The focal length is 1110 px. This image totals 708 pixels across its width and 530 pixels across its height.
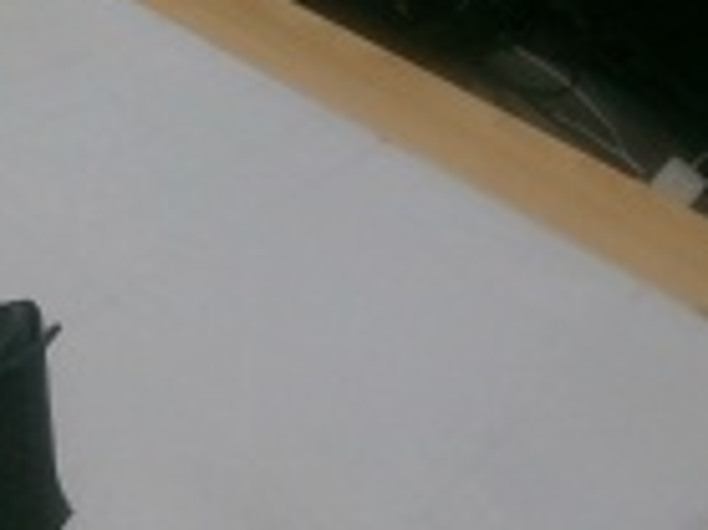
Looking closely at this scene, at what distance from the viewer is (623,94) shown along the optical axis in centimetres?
193.6

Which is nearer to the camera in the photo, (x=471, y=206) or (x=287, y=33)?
(x=471, y=206)

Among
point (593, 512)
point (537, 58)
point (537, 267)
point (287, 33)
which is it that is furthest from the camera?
point (537, 58)

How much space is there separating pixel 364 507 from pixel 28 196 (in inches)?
6.52

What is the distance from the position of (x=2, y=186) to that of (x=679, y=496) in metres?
0.24

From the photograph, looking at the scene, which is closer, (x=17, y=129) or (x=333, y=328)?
(x=333, y=328)

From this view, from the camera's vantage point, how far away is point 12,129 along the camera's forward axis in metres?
0.41

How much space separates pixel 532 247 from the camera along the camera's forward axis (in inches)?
16.24

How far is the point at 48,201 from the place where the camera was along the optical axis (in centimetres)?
38.1

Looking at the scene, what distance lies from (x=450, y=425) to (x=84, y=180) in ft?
0.52

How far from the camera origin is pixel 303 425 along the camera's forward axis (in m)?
0.32

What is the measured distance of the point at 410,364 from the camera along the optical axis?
35.0cm

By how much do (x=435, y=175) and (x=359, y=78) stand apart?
0.11 meters

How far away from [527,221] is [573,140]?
58.75 inches

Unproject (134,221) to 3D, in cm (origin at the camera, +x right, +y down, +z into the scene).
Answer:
(-7.5, -1.4, 38.1)

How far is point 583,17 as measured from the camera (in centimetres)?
198.8

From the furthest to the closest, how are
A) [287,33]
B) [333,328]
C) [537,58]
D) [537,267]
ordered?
[537,58], [287,33], [537,267], [333,328]

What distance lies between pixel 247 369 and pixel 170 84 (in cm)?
16.6

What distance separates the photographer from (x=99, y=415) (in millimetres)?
309

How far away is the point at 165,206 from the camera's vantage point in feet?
1.28

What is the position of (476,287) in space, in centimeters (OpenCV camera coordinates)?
(4.3, 0.8, 38.8)

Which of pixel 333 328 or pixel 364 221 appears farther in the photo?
pixel 364 221

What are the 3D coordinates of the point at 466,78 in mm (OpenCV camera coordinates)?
(195, -321, 1954)
